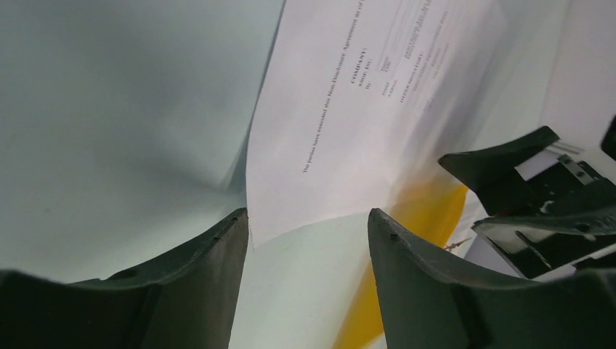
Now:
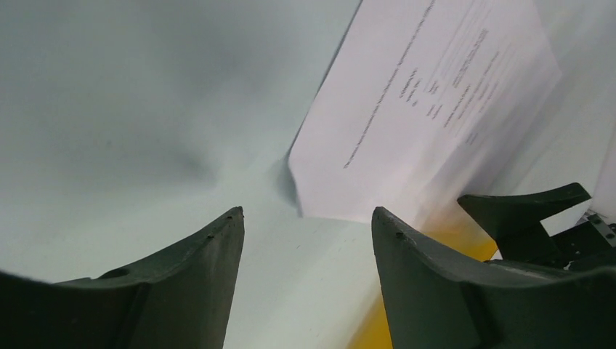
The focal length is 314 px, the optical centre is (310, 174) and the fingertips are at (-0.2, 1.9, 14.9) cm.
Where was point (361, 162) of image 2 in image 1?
[321, 161]
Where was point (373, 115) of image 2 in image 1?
[326, 110]
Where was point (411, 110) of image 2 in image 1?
[366, 94]
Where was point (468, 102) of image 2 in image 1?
[421, 71]
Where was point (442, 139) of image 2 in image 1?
[402, 115]
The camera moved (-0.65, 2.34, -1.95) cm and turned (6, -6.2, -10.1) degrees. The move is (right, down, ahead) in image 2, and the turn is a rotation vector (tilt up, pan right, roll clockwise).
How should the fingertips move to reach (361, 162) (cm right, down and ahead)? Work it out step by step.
Match in image 1: (321, 161)
Lens distortion: small
Corrected for the turn = (321, 161) rotated by (-6, 6.2, 10.1) degrees = (354, 199)
Parallax in y = 199 - 162 = 37 px
Pixels from centre = 199 - 174 = 25 px
Depth = (focal length · move down - pixels from centre · move ahead) / parallax = (314 · 2.34 - 25 · (-1.95)) / 37 = (734.76 - (-48.75)) / 37 = 783.51 / 37 = 21.2 cm
Right of the camera = (x - centre x) · depth / focal length = (361 - 310) · 21.2 / 314 = 3.4 cm
Down from the camera = (y - centre y) · depth / focal length = (162 - 174) · 21.2 / 314 = -0.8 cm
From the fingertips = (right, down, depth) - fingertips = (3.4, -0.8, 21.2) - (-0.2, 1.9, 14.9) = (3.6, -2.7, 6.3) cm
Is that point where the fingertips would close? no
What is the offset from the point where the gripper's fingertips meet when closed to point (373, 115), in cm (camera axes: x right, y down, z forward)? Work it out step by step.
Match in image 1: (326, 110)
Lens distortion: small
Corrected for the turn = (326, 110) rotated by (-6, 6.2, 10.1) degrees = (368, 150)
Parallax in y = 150 - 115 = 35 px
Pixels from centre = 150 - 174 = -24 px
Depth = (focal length · move down - pixels from centre · move ahead) / parallax = (314 · 2.34 - (-24) · (-1.95)) / 35 = (734.76 - 46.8) / 35 = 687.96 / 35 = 19.7 cm
Right of the camera = (x - centre x) · depth / focal length = (373 - 310) · 19.7 / 314 = 4.0 cm
Down from the camera = (y - centre y) · depth / focal length = (115 - 174) · 19.7 / 314 = -3.7 cm
From the fingertips = (right, down, depth) - fingertips = (4.0, -3.7, 19.7) - (-0.2, 1.9, 14.9) = (4.2, -5.6, 4.8) cm
Is that point where the fingertips would close? no
